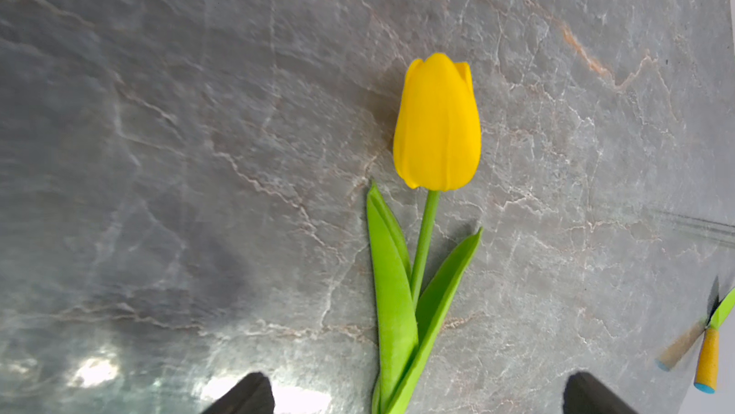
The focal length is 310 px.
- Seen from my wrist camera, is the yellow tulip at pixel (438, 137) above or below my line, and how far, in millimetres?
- 63 millimeters up
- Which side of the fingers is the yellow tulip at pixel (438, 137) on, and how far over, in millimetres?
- 8 millimeters right
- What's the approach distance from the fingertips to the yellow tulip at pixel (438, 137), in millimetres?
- 42 millimeters
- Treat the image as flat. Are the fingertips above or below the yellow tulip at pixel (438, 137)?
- below
